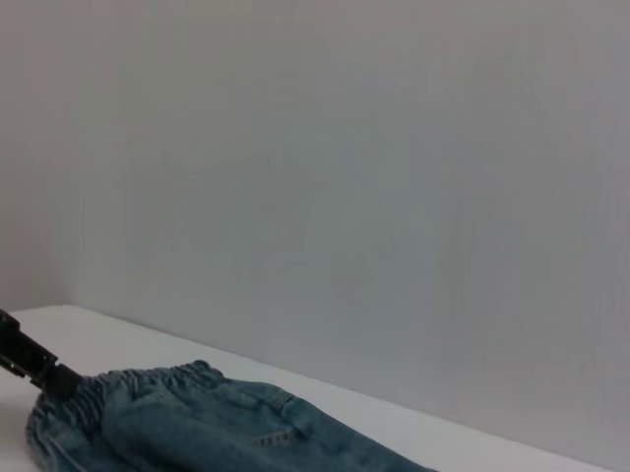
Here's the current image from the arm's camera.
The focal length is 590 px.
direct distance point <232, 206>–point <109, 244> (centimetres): 23.3
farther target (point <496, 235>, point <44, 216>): point <44, 216>
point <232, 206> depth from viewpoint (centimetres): 64.5
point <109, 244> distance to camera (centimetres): 78.5
